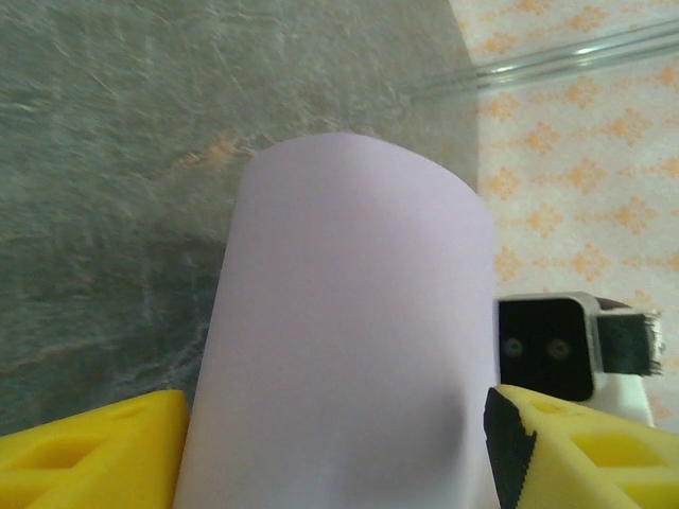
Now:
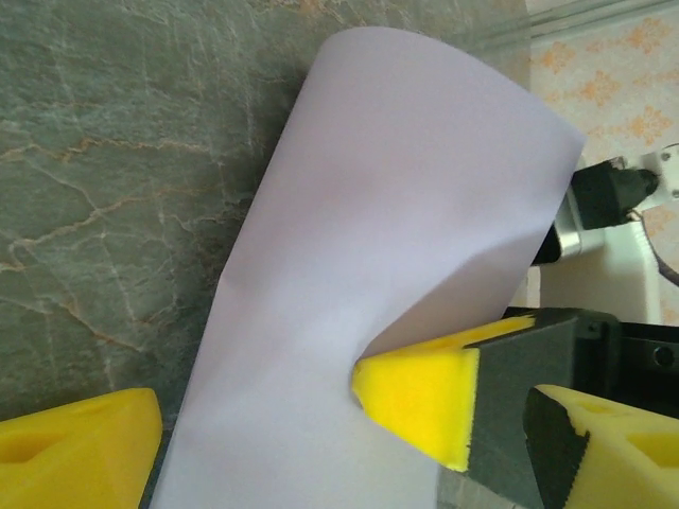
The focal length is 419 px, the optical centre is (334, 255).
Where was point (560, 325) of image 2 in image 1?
moved
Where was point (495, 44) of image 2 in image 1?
[437, 110]
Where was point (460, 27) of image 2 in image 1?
[396, 109]
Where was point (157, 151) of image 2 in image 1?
[35, 363]
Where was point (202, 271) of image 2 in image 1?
hidden
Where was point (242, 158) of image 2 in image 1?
[137, 333]
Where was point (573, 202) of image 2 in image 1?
moved
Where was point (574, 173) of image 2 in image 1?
moved
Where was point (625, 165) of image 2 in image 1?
moved
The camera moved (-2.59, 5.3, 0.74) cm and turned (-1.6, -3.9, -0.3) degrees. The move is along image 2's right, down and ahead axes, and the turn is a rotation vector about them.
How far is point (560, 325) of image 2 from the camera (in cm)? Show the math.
Same point in image 1: it moved, so can't triangulate
Depth ≈ 12.9 cm
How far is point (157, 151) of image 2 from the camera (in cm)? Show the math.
Same point in image 1: (35, 363)
Lens distortion: small
With the camera's turn undone = (35, 363) rotated by (1.6, 3.9, 0.3) degrees = (77, 345)
Disparity in y = 345 − 151 = 194 px
Pixels from centre = 345 − 255 = 90 px
Depth = (focal length × move down − pixels from centre × move ahead) / disparity = (419 × 5.3 − 90 × 0.74) / 194 = (2220.7 − 66.6) / 194 = 2154.1 / 194 = 11.1 cm
